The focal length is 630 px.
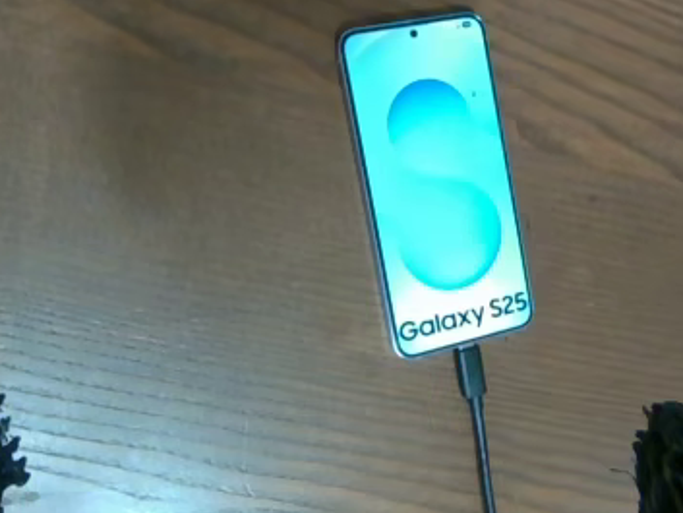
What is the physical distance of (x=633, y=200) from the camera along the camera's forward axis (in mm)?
321

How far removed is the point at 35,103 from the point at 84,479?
0.15 m

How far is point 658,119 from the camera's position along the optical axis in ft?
1.06

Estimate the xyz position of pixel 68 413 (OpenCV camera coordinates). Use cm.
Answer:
(-10.9, 6.2, 24.8)

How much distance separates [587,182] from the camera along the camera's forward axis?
312 mm

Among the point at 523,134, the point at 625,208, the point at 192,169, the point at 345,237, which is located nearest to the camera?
the point at 192,169

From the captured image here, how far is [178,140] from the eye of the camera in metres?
0.25

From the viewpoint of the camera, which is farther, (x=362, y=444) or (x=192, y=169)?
(x=362, y=444)

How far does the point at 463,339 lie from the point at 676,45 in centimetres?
18.9

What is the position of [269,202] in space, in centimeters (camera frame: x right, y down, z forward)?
(-3.1, -2.3, 26.5)

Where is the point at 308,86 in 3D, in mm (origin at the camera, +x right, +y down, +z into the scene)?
(-14, -73, 267)

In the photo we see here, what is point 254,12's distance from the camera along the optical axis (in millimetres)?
257

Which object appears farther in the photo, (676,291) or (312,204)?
(676,291)

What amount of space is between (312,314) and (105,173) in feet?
0.34

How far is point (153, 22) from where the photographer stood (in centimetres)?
24.5

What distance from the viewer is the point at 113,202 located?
0.25m

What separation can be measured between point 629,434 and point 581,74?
0.18m

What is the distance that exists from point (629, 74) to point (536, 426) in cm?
18.0

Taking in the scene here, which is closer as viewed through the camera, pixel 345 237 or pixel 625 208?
pixel 345 237

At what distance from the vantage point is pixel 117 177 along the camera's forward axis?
246 millimetres

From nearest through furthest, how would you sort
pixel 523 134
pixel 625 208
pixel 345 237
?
pixel 345 237, pixel 523 134, pixel 625 208

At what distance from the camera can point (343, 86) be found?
0.888 ft

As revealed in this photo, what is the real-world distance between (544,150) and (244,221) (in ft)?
0.49
